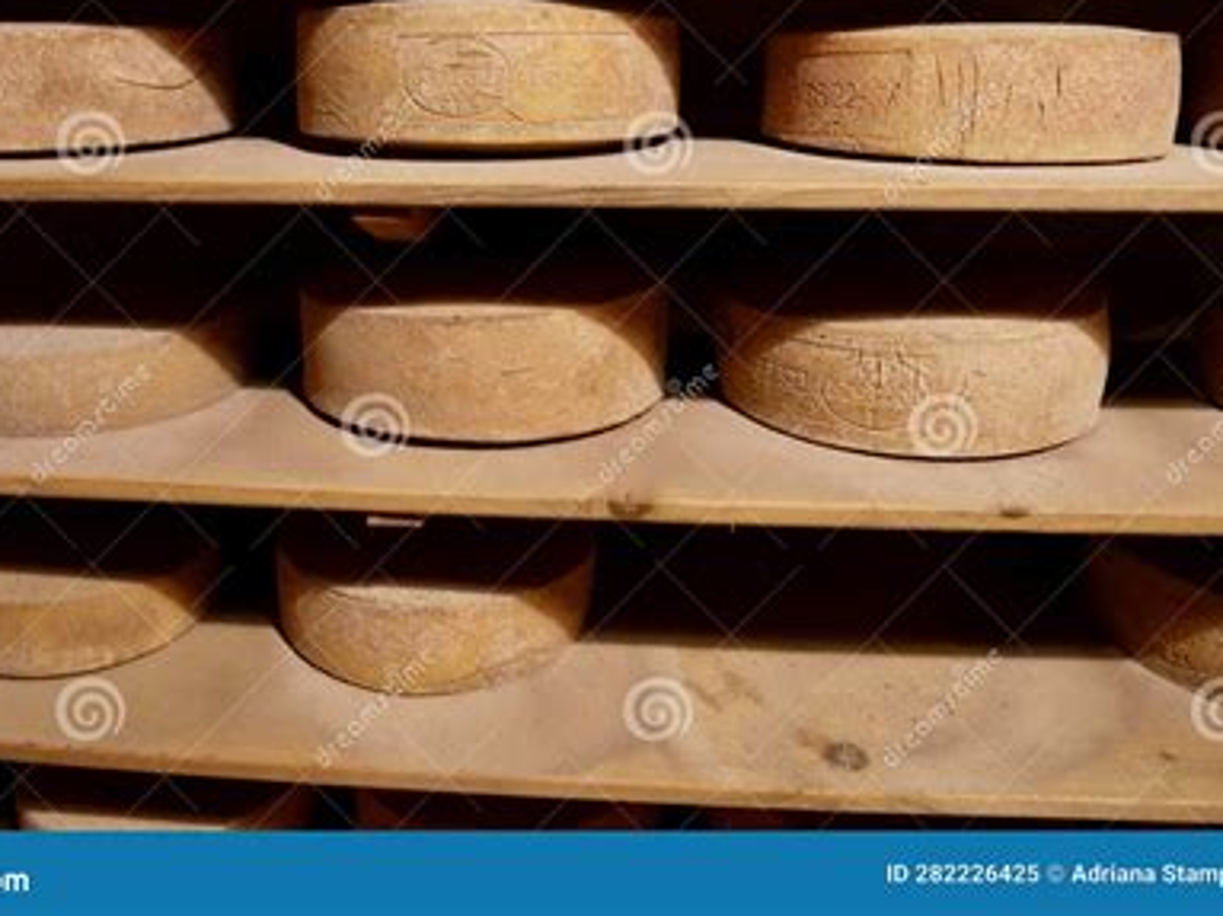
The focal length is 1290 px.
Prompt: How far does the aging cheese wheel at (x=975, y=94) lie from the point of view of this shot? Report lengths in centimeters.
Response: Roughly 99.4 cm from the viewpoint.

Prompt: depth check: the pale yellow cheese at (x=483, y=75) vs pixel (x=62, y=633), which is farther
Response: Pixel (x=62, y=633) sits farther back.

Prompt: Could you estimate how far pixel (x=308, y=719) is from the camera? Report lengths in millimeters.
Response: It's roughly 1140 mm from the lens.

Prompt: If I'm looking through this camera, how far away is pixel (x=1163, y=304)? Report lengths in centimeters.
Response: Its depth is about 135.8 cm.

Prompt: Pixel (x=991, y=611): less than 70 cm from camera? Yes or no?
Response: No.

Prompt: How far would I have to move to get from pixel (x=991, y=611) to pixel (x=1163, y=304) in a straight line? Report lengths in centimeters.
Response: I'd say 37.7 cm.

